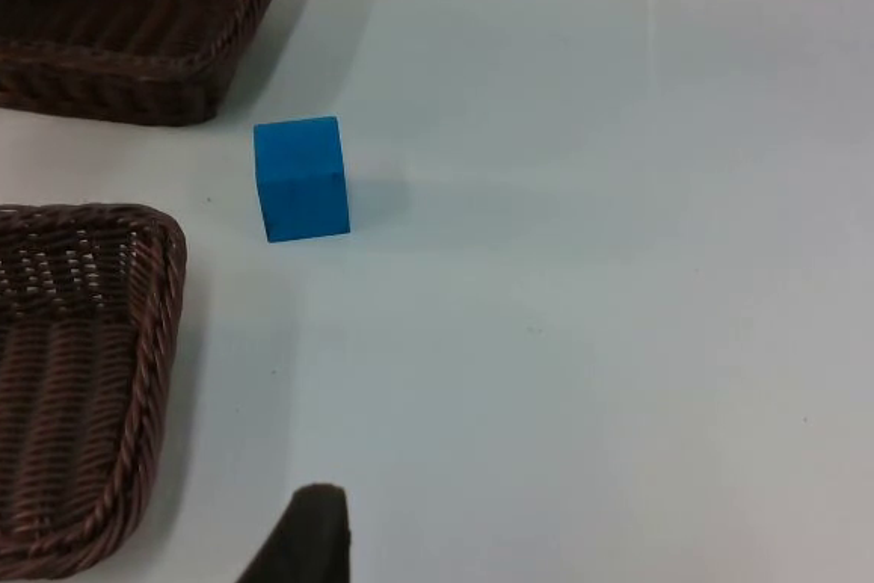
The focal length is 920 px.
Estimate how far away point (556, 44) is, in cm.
64.9
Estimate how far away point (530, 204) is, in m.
0.547
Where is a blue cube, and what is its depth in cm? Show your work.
Position in the image: (302, 177)
Edges: (294, 119), (307, 238)
Size in the image = sqrt((307 - 294)^2 + (238 - 119)^2) = 120 px
Physical size: about 6.8 cm
Depth = focal length * physical size / size in the image = 920 * 6.8 / 120 = 52.1 cm
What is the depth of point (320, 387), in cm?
46.8
